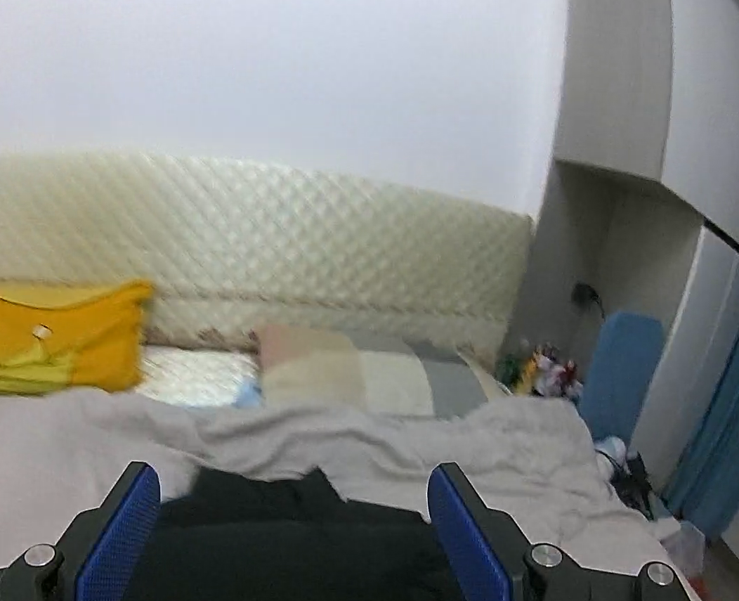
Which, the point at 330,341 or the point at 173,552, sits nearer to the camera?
the point at 173,552

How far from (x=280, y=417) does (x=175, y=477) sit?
230 mm

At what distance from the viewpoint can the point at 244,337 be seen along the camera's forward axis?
3.887 feet

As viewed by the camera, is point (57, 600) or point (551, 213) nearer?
point (57, 600)

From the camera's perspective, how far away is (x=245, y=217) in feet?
3.650

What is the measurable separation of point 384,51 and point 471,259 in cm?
69.3

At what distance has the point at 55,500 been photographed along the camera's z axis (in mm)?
459

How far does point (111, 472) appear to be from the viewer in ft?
1.808

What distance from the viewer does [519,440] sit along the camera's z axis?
3.116ft

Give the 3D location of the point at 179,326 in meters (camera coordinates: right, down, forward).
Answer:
(-0.524, 0.066, 1.116)

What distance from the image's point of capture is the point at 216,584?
38.7 centimetres

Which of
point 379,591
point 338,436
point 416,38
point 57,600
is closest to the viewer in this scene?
point 57,600

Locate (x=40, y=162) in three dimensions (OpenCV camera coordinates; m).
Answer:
(-0.853, -0.408, 0.875)

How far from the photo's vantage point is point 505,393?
3.742ft

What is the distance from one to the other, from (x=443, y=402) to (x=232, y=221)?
0.717m

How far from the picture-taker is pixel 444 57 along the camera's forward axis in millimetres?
1224

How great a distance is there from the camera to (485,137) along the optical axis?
1.348m

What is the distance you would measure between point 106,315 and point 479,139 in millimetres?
1232

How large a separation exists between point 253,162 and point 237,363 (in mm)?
542

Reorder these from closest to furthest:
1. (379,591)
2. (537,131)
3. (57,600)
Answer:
(57,600) < (379,591) < (537,131)

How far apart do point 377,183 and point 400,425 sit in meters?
0.668

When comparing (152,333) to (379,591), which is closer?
(379,591)

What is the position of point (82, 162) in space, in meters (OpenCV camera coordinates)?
(-0.731, -0.394, 0.920)
